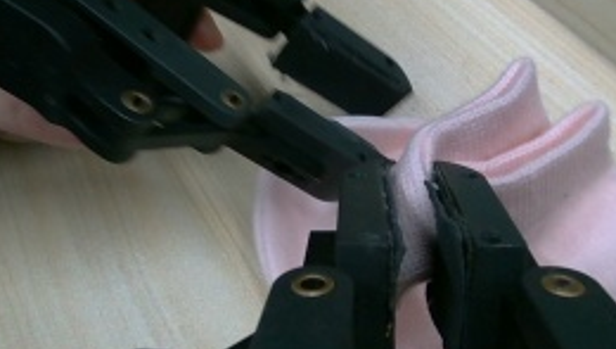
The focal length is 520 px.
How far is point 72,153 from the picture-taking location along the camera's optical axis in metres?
0.201

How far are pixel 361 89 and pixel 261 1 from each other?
40mm

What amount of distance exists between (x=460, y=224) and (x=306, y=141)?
0.209 ft

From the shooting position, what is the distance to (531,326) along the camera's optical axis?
0.204 ft

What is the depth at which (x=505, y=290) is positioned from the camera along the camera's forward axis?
0.071 meters

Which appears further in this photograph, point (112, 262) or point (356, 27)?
point (356, 27)

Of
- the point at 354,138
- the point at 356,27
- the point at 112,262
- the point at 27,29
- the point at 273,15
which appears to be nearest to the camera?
the point at 27,29

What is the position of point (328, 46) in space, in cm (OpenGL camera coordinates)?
(0.7, 3.9, -15.7)

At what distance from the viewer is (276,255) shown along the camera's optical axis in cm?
16.5

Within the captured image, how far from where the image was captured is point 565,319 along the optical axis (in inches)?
2.31

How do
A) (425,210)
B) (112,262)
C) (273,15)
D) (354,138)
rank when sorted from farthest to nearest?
(112,262) > (273,15) > (354,138) > (425,210)

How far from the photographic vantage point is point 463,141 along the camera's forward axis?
0.096 meters

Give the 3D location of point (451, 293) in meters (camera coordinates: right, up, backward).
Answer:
(0.022, -0.018, -0.078)

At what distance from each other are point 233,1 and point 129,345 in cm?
10.8

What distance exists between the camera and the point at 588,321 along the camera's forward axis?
58 mm

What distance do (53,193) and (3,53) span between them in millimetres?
88

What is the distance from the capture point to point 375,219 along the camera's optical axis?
0.079 m

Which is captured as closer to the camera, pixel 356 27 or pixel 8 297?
pixel 8 297

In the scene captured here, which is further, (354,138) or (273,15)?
(273,15)

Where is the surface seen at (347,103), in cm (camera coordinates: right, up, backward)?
(1.3, 2.4, -17.1)

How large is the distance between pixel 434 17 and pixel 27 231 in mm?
168

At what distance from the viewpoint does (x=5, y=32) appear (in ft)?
0.372
